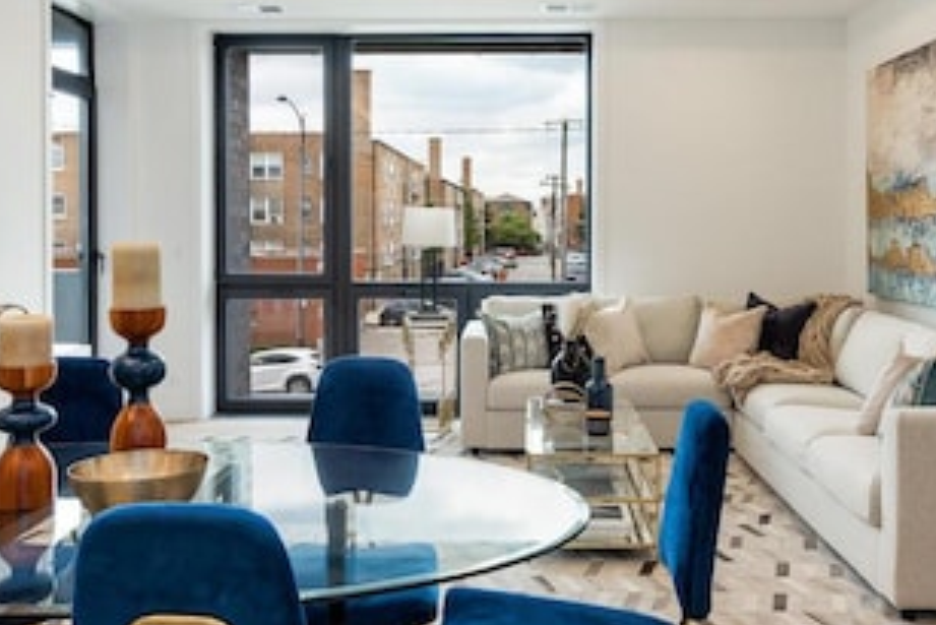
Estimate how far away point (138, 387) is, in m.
2.062
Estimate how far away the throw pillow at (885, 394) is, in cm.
381.1
